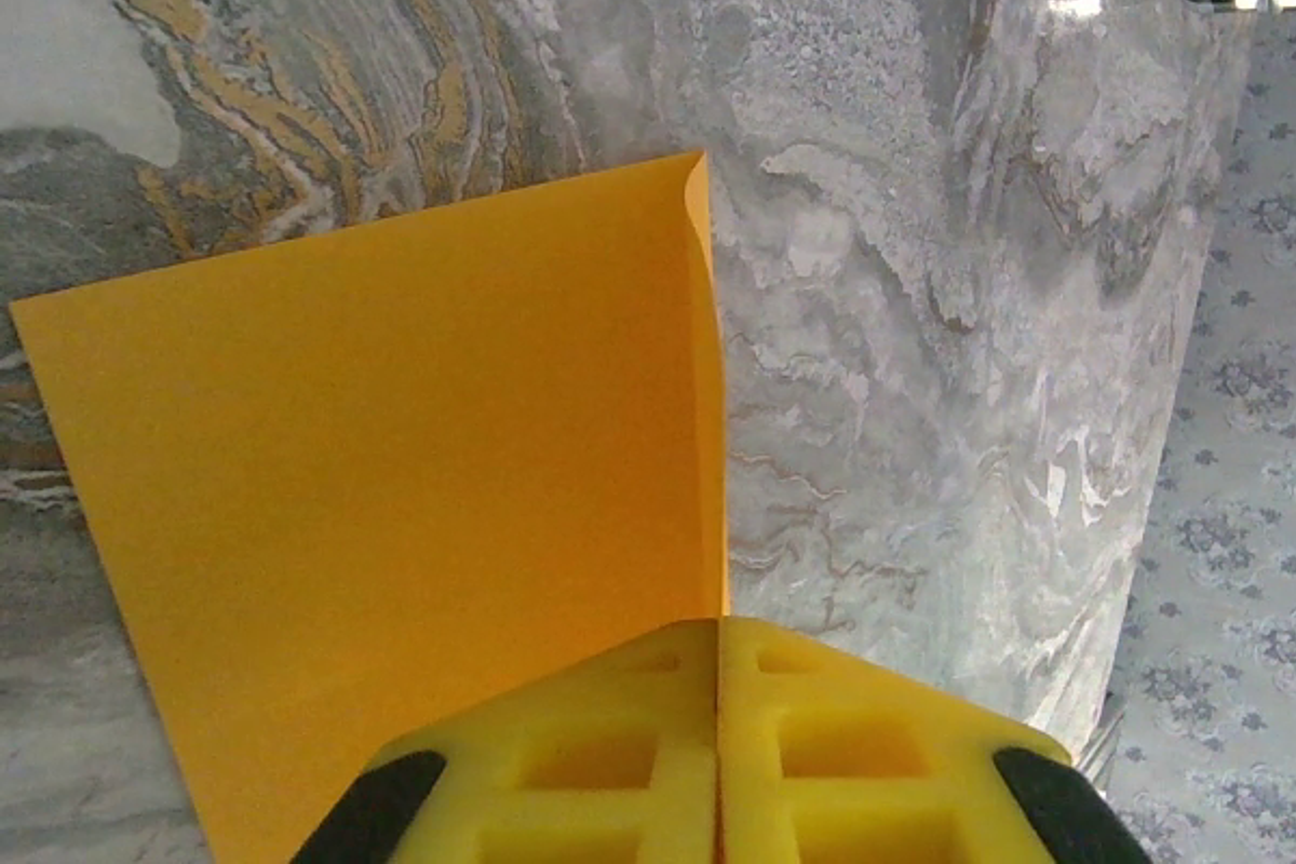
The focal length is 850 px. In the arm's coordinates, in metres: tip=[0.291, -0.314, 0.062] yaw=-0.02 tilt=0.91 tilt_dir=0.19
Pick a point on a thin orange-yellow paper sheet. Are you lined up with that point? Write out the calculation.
Thin orange-yellow paper sheet: pixel (396, 463)
Where the gripper would land, going straight down: (476, 546)
Offset right in the picture ≈ -0.009 m
Offset up in the picture ≈ 0.016 m
Picture right, in the arm's axes = (cos(yaw), sin(yaw)) = (cos(-0.02), sin(-0.02)) = (1.000, -0.020)
Picture up, in the arm's axes = (-sin(yaw), cos(yaw)) = (0.020, 1.000)
Move = offset right × picture right + offset up × picture up = -0.009 × (1.000, -0.020) + 0.016 × (0.020, 1.000) = (-0.009, 0.016) m
Target = tip + move = (0.291, -0.314) + (-0.009, 0.016) = (0.282, -0.298) m
Distance to move = √((-0.009)² + 0.016²) = 0.018 m
Lined up (within 0.02 m)? 0.018 < 0.02, so yes
